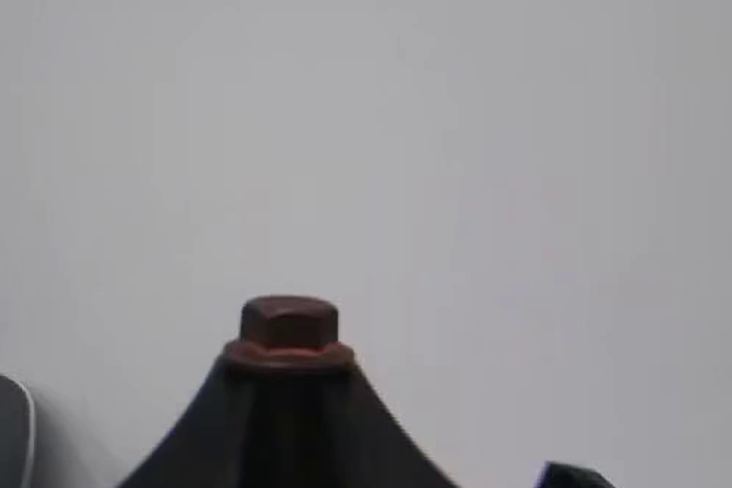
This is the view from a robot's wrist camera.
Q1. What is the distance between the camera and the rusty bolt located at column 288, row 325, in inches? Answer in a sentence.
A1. Looking through the camera, the rusty bolt located at column 288, row 325 is about 4.1 in away.

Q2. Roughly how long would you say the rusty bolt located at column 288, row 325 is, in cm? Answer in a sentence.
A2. The length of the rusty bolt located at column 288, row 325 is about 1.5 cm.

